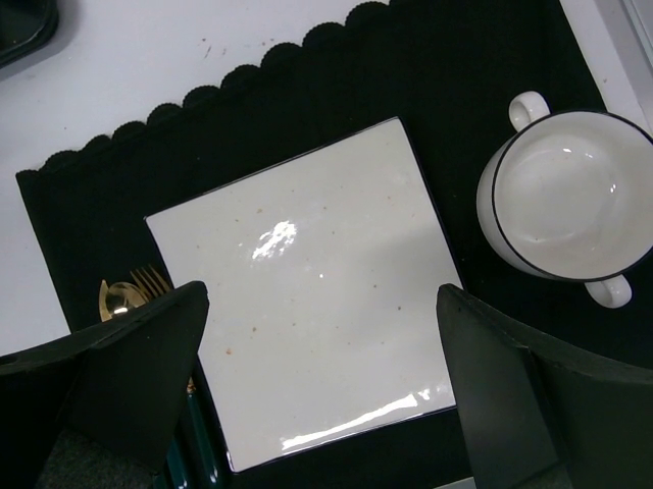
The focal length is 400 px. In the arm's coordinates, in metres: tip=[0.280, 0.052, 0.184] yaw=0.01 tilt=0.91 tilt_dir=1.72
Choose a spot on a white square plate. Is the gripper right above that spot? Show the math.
White square plate: pixel (306, 275)
Where the gripper would land: (364, 273)
Offset right in the picture ≈ -0.044 m
Offset up in the picture ≈ -0.003 m
Picture right, in the arm's axes = (cos(yaw), sin(yaw)) = (cos(0.01), sin(0.01)) = (1.000, 0.010)
Picture up, in the arm's axes = (-sin(yaw), cos(yaw)) = (-0.010, 1.000)
Move = offset right * picture right + offset up * picture up = -0.044 * (1.000, 0.010) + (-0.003) * (-0.010, 1.000) = (-0.044, -0.003) m
Goal = tip + move = (0.280, 0.052) + (-0.044, -0.003) = (0.236, 0.049) m
Length of the move = sqrt((-0.044)^2 + (-0.003)^2) = 0.044 m
Lined up (within 0.02 m)? 0.044 >= 0.02, so no
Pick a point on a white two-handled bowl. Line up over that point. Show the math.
White two-handled bowl: pixel (566, 194)
Where the gripper would land: (364, 273)
Offset right in the picture ≈ 0.142 m
Offset up in the picture ≈ 0.057 m
Picture right, in the arm's axes = (cos(yaw), sin(yaw)) = (cos(0.01), sin(0.01)) = (1.000, 0.010)
Picture up, in the arm's axes = (-sin(yaw), cos(yaw)) = (-0.010, 1.000)
Move = offset right * picture right + offset up * picture up = 0.142 * (1.000, 0.010) + 0.057 * (-0.010, 1.000) = (0.141, 0.058) m
Goal = tip + move = (0.280, 0.052) + (0.141, 0.058) = (0.421, 0.110) m
Length of the move = sqrt(0.141^2 + 0.058^2) = 0.152 m
Already lined up (within 0.02 m)? 0.152 >= 0.02, so no
